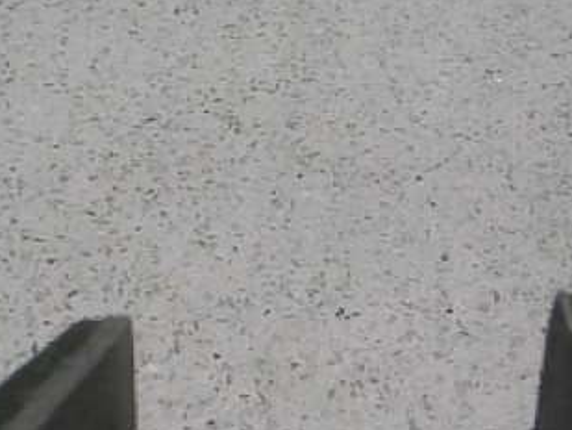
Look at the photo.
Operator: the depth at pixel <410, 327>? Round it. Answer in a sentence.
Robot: I'd say 11 inches.
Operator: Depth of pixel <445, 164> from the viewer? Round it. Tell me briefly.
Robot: Somewhere near 12 inches.
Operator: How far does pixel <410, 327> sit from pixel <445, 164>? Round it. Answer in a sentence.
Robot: That's roughly 3 inches.
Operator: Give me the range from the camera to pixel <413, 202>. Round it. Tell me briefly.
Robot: Depth: 12 inches.
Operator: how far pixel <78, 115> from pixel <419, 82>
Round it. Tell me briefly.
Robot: Best guess: 5 inches.
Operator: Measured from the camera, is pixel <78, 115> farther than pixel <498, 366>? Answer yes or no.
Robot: Yes.
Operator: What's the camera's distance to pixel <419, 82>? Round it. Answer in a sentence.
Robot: I'd say 13 inches.
